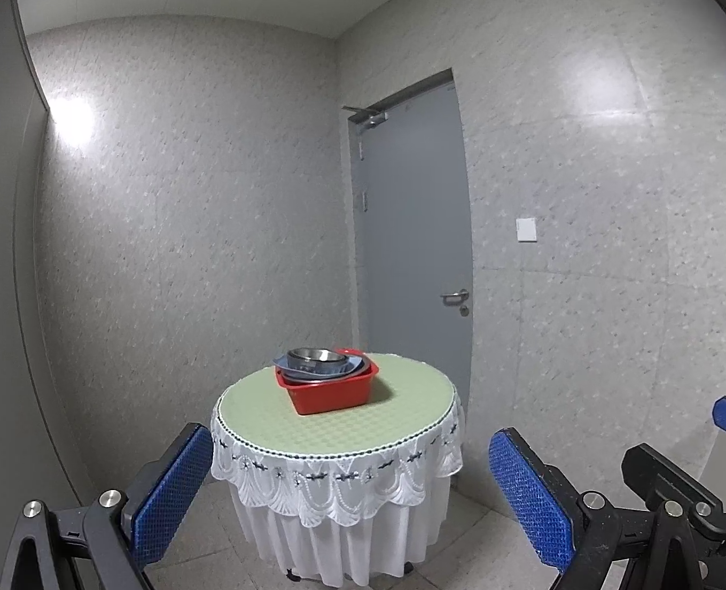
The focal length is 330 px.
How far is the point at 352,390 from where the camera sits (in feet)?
1.992

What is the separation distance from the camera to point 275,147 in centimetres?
169.2

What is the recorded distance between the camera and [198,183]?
56.80 inches

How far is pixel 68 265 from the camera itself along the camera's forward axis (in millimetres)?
1051

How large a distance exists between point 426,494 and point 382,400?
21.4 centimetres

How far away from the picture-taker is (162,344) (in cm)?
138.3

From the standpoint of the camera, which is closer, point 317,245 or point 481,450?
point 481,450

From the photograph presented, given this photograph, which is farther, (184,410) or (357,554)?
(184,410)

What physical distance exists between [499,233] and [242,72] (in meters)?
1.583

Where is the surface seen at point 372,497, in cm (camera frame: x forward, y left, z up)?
(46.1, -1.9, -31.6)

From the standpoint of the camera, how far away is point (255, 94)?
157.3 centimetres

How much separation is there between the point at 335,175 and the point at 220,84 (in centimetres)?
89.3

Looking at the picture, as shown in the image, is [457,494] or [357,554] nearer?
[357,554]

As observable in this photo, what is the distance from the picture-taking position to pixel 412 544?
20.41 inches

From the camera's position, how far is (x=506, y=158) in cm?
120.6

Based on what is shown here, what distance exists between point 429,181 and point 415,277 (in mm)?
499

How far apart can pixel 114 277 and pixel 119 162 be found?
53.5 cm

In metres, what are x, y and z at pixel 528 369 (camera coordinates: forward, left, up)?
(1.186, -0.649, -0.279)

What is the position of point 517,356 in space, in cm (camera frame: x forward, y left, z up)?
(122.4, -61.5, -23.2)

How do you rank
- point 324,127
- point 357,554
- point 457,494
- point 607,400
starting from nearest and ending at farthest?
1. point 357,554
2. point 607,400
3. point 457,494
4. point 324,127

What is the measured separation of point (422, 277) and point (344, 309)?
57.4cm

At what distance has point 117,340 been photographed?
48.61 inches

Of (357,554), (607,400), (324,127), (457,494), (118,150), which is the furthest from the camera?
(324,127)
